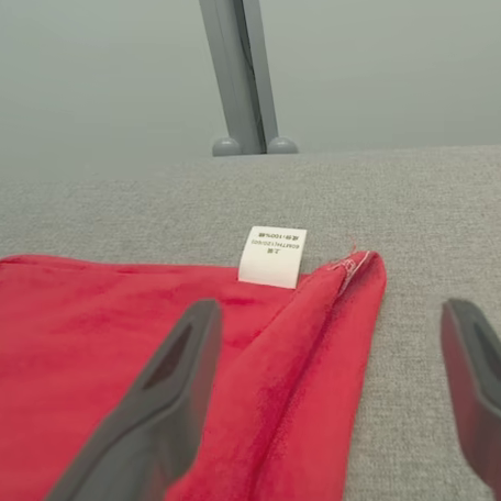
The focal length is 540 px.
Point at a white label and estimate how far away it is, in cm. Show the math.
Location: (269, 267)
Opposite edges: (242, 251), (300, 259)
Span in pixels = √((300 - 242)² + (259 - 251)²) = 59 px
Physical span ≈ 2.5 cm
Depth = focal length × physical span / span in pixels = 540 × 2.5 / 59 = 22.9 cm
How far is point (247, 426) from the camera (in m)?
0.16
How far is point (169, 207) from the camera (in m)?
0.32
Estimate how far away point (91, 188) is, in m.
0.35
